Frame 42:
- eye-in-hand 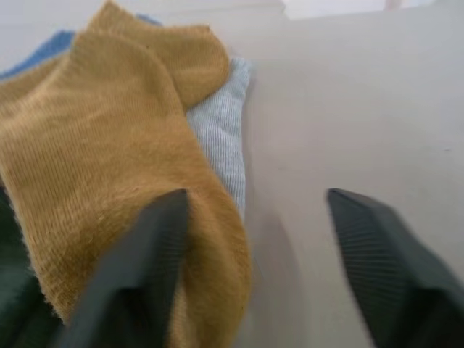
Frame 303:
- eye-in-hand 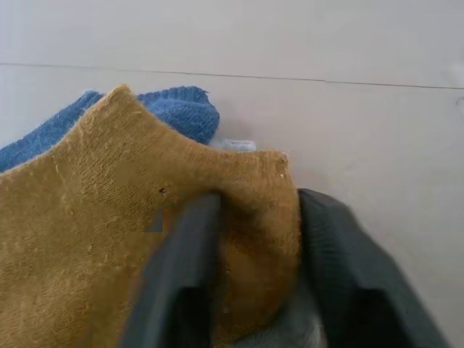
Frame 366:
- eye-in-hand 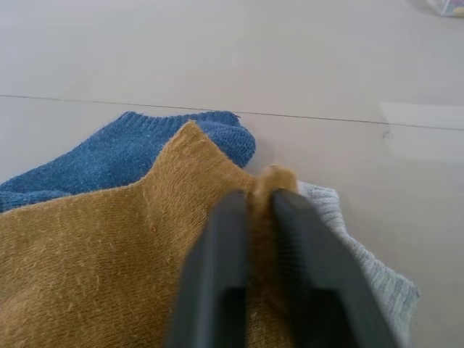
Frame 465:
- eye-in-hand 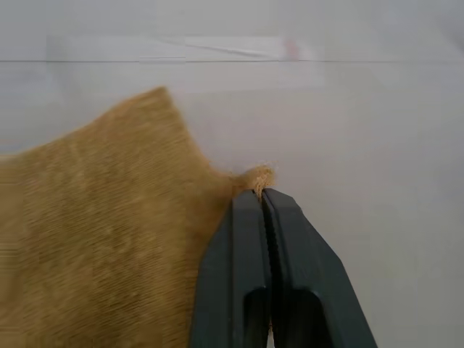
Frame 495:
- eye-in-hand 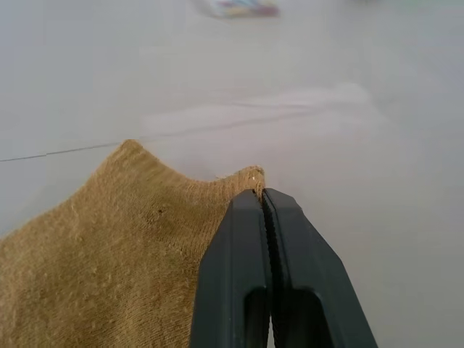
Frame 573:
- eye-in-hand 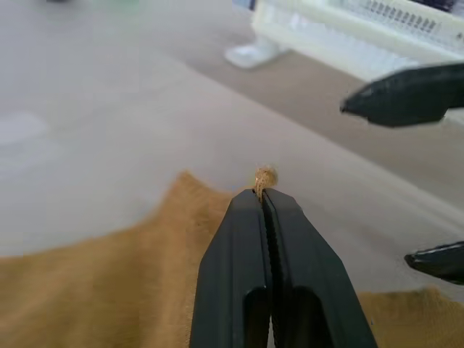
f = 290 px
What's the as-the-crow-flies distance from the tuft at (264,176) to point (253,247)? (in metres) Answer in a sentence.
The distance of the tuft at (264,176) from point (253,247) is about 0.05 meters.
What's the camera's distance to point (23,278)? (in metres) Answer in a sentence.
The distance between the lens and point (23,278) is 0.13 meters.
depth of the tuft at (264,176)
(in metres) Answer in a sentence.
The camera is separated from the tuft at (264,176) by 0.11 meters.
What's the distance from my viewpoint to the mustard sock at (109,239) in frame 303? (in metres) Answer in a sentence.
The camera sees the mustard sock at (109,239) in frame 303 at a depth of 0.09 meters.
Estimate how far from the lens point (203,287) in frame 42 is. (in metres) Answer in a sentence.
Point (203,287) in frame 42 is at a depth of 0.09 meters.
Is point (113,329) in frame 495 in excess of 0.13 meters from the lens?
Nope.
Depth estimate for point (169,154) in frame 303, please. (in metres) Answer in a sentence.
The distance between the camera and point (169,154) in frame 303 comes out to 0.09 meters.
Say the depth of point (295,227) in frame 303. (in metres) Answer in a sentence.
The z-distance from the camera to point (295,227) in frame 303 is 0.08 meters.
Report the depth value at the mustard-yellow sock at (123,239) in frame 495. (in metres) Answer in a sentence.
The estimated depth of the mustard-yellow sock at (123,239) in frame 495 from the camera is 0.10 meters.
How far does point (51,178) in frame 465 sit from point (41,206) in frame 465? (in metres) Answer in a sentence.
From point (41,206) in frame 465 to point (51,178) in frame 465 it is 0.01 meters.
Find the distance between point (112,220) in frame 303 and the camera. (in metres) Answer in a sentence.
Point (112,220) in frame 303 has a depth from the camera of 0.09 meters.
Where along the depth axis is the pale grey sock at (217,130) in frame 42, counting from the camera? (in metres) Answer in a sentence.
The depth of the pale grey sock at (217,130) in frame 42 is 0.16 meters.
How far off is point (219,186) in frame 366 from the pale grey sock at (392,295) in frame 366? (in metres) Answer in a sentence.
The direct distance between the pale grey sock at (392,295) in frame 366 and point (219,186) in frame 366 works out to 0.07 meters.
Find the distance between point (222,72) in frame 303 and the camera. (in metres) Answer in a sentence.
In camera coordinates, point (222,72) in frame 303 has a depth of 0.19 meters.
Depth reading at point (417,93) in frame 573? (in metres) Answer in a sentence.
Point (417,93) in frame 573 lies at roughly 0.14 meters from the camera.
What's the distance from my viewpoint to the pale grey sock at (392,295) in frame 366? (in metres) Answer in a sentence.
The pale grey sock at (392,295) in frame 366 lies at roughly 0.10 meters from the camera.
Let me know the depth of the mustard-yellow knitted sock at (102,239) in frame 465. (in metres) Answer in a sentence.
The estimated depth of the mustard-yellow knitted sock at (102,239) in frame 465 from the camera is 0.09 meters.
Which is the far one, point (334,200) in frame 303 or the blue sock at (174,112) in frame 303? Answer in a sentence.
Between point (334,200) in frame 303 and the blue sock at (174,112) in frame 303, the one lying at greater depth is the blue sock at (174,112) in frame 303.
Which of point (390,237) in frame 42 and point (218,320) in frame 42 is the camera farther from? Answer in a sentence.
Depth comparison of point (390,237) in frame 42 and point (218,320) in frame 42: the farther is point (218,320) in frame 42.
